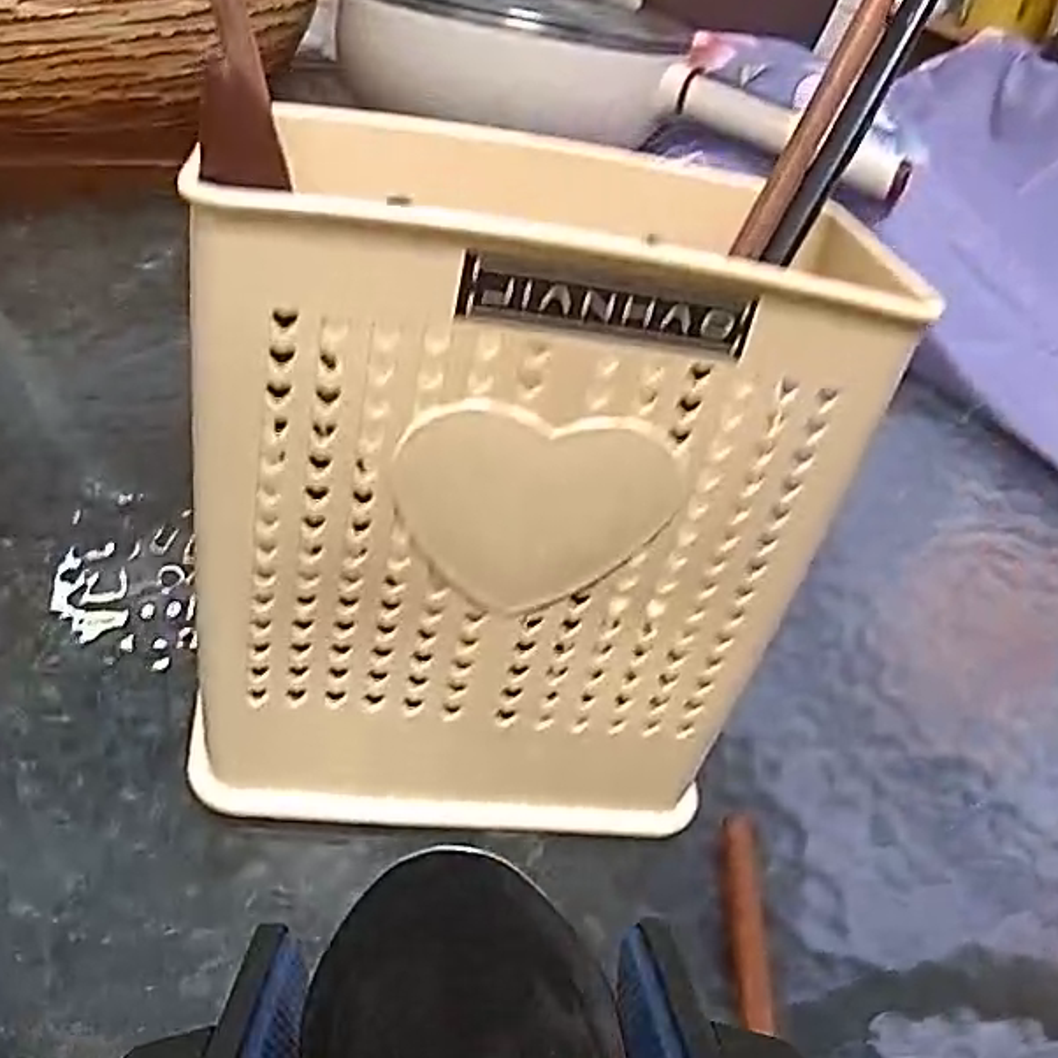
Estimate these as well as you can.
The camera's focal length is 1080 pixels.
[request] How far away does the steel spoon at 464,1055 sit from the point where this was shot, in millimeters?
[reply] 107 mm
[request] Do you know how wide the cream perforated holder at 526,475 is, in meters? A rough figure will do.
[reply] 0.13 m
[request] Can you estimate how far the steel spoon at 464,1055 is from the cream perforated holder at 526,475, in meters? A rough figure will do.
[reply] 0.12 m
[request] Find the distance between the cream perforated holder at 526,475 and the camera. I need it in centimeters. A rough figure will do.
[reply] 20 cm
